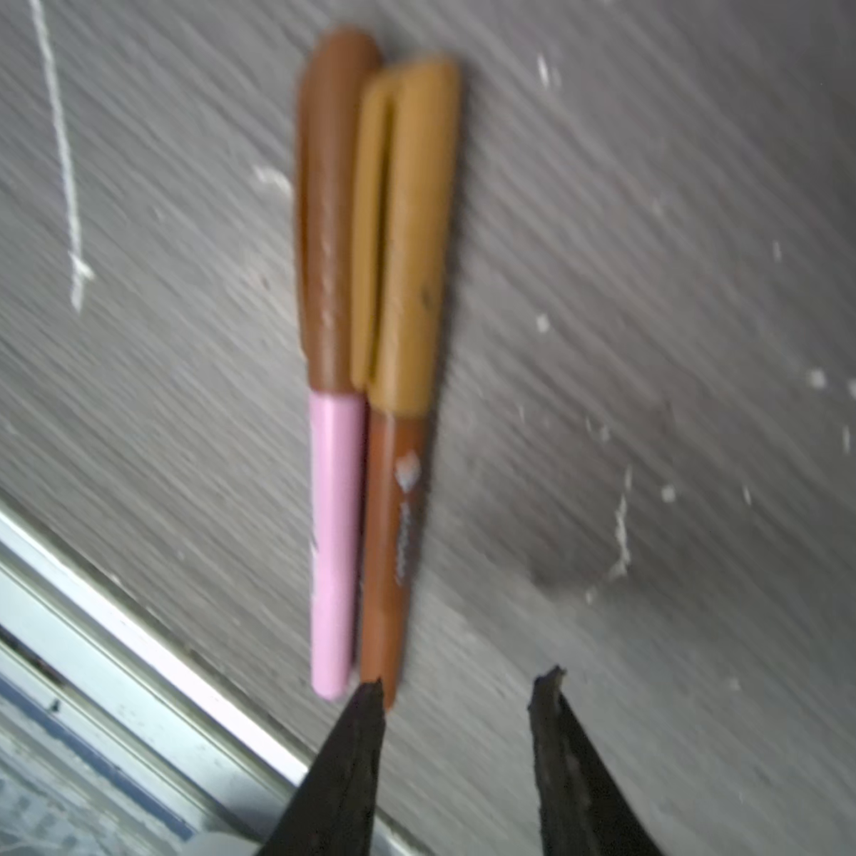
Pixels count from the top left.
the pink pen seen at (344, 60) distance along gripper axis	0.04 m
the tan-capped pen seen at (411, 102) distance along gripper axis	0.03 m
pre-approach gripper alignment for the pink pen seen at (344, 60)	left 0.02 m; up 0.10 m
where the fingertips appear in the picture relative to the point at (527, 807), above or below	above
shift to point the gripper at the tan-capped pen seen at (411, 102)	left 0.01 m; up 0.10 m
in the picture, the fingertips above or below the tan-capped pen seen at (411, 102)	below
